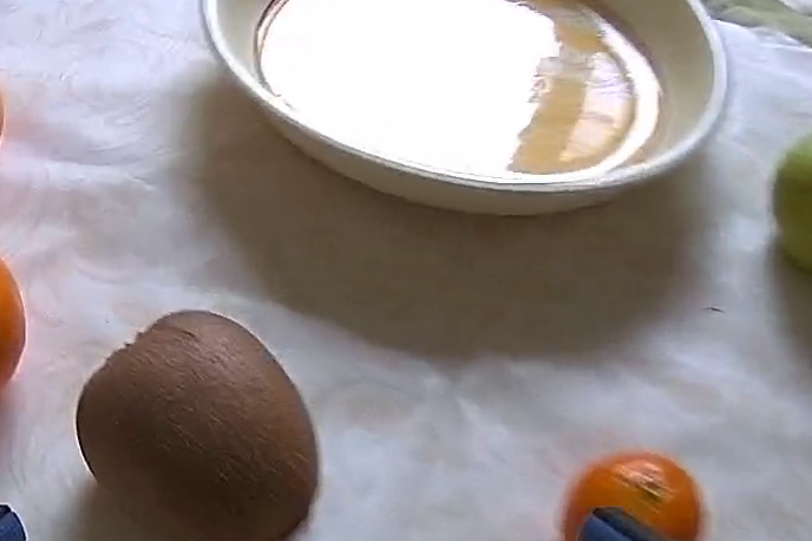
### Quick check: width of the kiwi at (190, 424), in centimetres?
5.7 cm

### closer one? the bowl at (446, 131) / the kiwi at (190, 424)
The kiwi

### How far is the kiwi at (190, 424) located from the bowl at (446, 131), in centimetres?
15.2 cm

